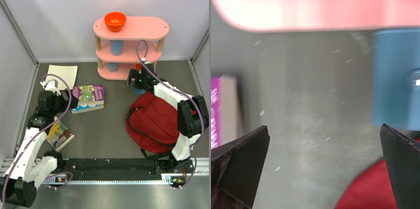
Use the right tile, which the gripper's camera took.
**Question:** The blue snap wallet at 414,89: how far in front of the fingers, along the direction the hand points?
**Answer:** 2.2 inches.

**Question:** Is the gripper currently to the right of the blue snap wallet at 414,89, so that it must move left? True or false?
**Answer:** False.

